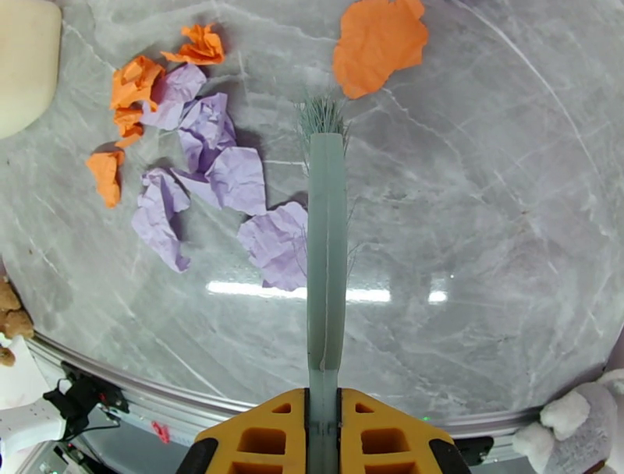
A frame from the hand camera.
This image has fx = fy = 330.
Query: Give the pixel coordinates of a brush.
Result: 325,257
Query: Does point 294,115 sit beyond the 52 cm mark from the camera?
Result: No
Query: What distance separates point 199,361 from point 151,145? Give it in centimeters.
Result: Looks like 26.0 cm.
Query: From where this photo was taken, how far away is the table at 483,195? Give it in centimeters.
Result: Approximately 24.5 cm.
